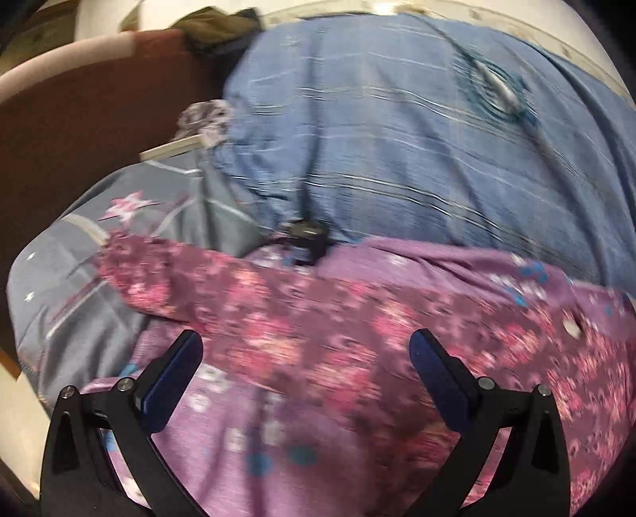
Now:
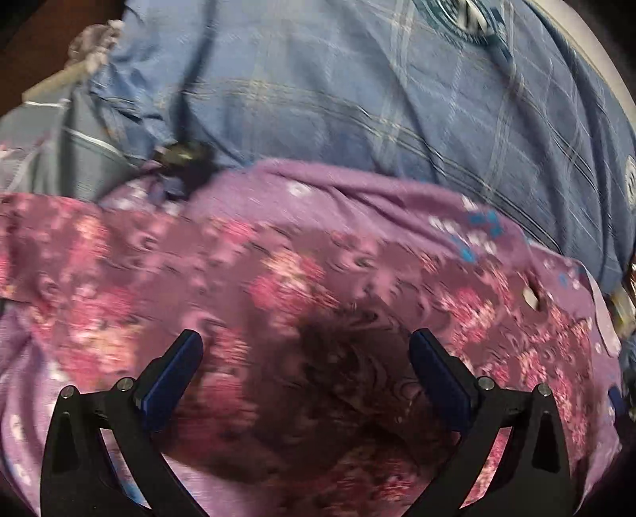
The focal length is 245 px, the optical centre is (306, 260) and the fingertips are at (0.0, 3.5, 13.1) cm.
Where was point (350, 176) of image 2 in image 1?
[432, 249]
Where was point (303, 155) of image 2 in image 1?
[398, 234]
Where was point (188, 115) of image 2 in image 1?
[309, 200]
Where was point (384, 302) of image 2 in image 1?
[456, 334]
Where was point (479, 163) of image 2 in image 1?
[525, 225]
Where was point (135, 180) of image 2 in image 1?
[267, 246]
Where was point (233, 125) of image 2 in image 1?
[344, 209]
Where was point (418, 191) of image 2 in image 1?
[481, 256]
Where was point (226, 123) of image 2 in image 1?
[339, 208]
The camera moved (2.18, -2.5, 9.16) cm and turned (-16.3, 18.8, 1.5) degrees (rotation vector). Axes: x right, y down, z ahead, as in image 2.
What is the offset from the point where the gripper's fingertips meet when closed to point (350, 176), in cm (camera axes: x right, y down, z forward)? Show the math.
Same point in image 1: (432, 249)
Lens distortion: small
Without the rotation = (432, 249) rotated by (16.3, -18.8, -1.5) degrees = (345, 179)
Parallax in x = 345 - 350 = -5 px, too small to triangulate
Depth: about 22.4 cm
Right of the camera: about 4.3 cm
Down from the camera: about -8.1 cm
Offset = (right, down, depth) - fingertips = (4.3, -8.1, 22.4) - (0.0, 3.5, 13.1) = (4.3, -11.6, 9.3) cm
Between the fingers? no
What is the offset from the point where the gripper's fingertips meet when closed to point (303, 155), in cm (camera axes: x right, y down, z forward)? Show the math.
Same point in image 1: (398, 234)
Lens distortion: too large to triangulate
Depth: about 24.3 cm
Right of the camera: about -0.2 cm
Down from the camera: about -11.1 cm
Offset = (right, down, depth) - fingertips = (-0.2, -11.1, 24.3) - (0.0, 3.5, 13.1) = (-0.2, -14.6, 11.2) cm
Between the fingers? no
